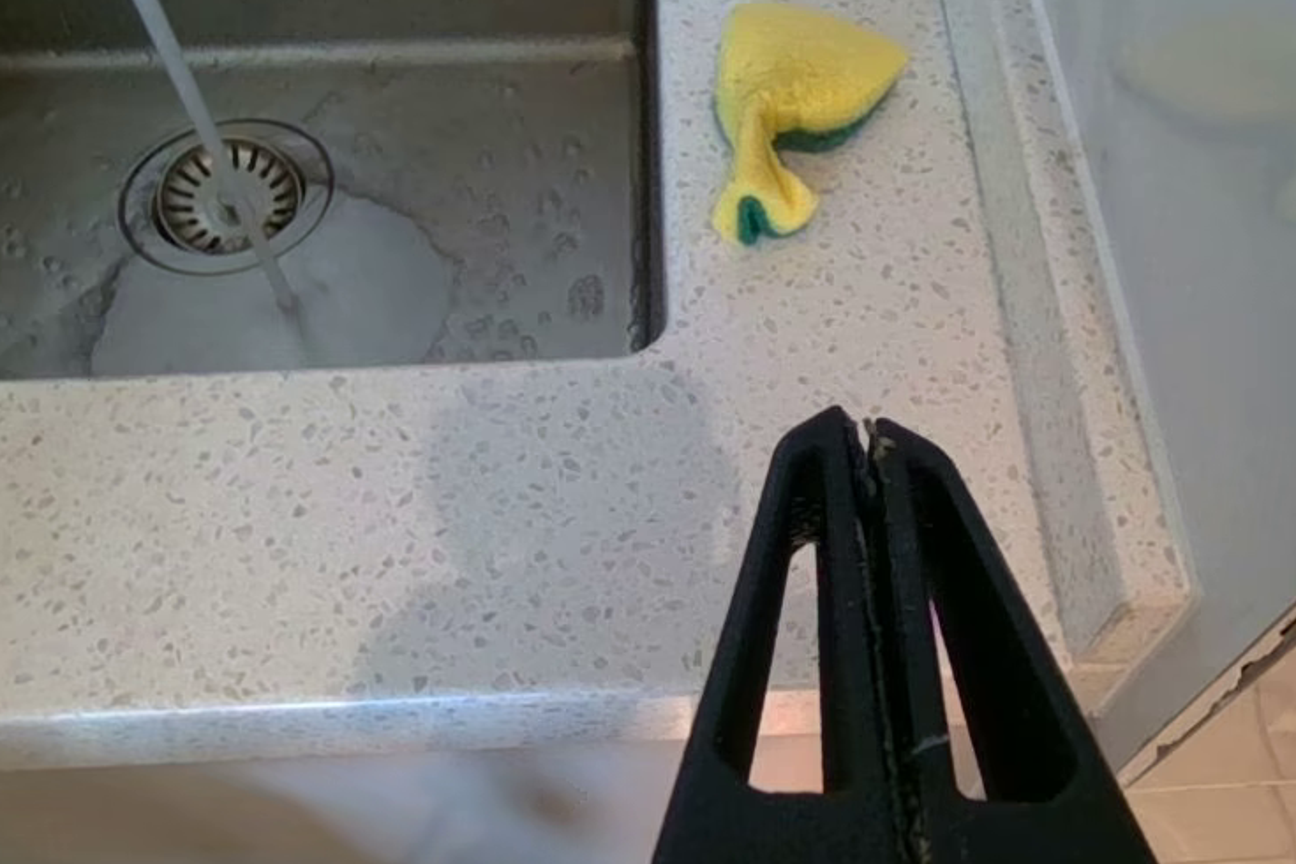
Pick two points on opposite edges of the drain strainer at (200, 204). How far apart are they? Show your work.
Physical size: about 11.7 cm
Edge pixels: (122, 225), (331, 171)
Apparent size = sqrt((331 - 122)^2 + (225 - 171)^2) = 216 px
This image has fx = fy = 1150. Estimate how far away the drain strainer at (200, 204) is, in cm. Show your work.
Distance = focal length * physical size / apparent size = 1150 * 11.7 / 216 = 62.3 cm
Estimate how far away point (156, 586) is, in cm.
30.0
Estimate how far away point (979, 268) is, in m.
0.356
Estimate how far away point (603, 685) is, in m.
0.290
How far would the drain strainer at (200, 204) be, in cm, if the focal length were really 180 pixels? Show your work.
Distance = focal length * physical size / apparent size = 180 * 11.7 / 216 = 9.8 cm
